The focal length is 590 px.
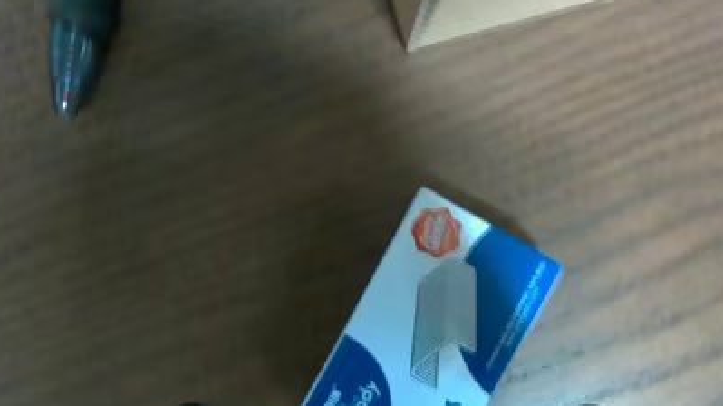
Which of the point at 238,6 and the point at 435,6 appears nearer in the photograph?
the point at 435,6

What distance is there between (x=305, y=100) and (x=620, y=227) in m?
0.071

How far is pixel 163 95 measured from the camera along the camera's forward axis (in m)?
0.120

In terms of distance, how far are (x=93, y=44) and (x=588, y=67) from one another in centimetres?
9.9

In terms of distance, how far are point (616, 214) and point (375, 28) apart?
64 millimetres

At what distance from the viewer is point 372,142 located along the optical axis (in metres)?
0.121

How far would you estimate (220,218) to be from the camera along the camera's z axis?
11.9 centimetres

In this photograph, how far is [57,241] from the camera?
4.62 inches

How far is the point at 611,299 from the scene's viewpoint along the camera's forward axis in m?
0.121

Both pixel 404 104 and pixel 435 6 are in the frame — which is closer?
pixel 435 6

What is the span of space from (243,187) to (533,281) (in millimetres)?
59

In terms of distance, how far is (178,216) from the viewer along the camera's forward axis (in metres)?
0.119

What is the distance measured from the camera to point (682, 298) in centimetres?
12.2

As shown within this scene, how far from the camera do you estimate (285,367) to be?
0.118 metres

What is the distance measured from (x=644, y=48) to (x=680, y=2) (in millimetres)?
13

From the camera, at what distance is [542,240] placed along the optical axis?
121mm

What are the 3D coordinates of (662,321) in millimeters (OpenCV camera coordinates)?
(64, 25, 121)

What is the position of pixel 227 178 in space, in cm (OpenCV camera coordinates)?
(-2.7, -0.5, 12.0)

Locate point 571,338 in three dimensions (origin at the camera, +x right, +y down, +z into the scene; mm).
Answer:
(44, 28, 120)

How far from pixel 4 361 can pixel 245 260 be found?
0.165 ft
